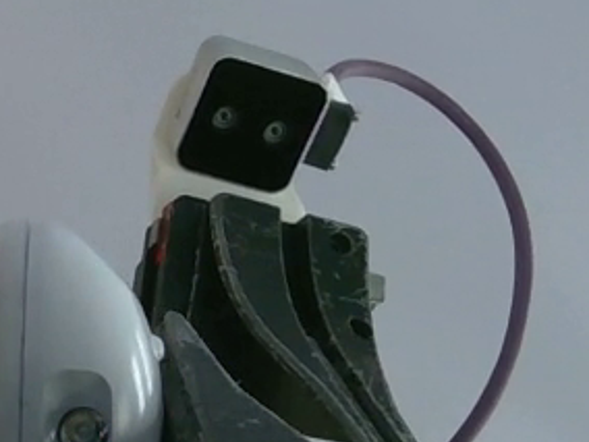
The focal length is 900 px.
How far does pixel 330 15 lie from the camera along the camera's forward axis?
847 millimetres

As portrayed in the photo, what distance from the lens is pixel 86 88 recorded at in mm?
813

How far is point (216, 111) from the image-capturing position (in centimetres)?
29.3

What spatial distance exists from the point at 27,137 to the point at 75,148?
0.05 m

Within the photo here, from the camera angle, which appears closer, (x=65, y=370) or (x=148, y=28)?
(x=65, y=370)

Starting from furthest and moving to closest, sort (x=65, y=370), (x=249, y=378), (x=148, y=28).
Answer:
(x=148, y=28)
(x=249, y=378)
(x=65, y=370)

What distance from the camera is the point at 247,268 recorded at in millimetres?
259

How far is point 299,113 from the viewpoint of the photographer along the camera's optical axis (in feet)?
1.00

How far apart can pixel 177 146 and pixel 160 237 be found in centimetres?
3.3

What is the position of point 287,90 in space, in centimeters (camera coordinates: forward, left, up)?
(30.0, 0.4, 4.3)

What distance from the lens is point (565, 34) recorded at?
0.89 m

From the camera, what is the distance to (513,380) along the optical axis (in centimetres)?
93.8

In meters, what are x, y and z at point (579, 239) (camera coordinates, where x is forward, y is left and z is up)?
(0.926, -0.258, -0.017)

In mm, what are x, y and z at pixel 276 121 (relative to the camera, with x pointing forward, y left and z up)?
(302, 7, 33)

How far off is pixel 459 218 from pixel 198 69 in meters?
0.64

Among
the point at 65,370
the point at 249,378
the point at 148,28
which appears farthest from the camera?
the point at 148,28

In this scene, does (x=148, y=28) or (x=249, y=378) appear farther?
(x=148, y=28)

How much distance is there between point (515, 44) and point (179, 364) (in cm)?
81.2

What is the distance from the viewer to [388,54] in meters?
0.86

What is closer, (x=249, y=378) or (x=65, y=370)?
(x=65, y=370)

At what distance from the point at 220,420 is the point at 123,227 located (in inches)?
29.70

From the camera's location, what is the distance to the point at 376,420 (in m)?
0.23
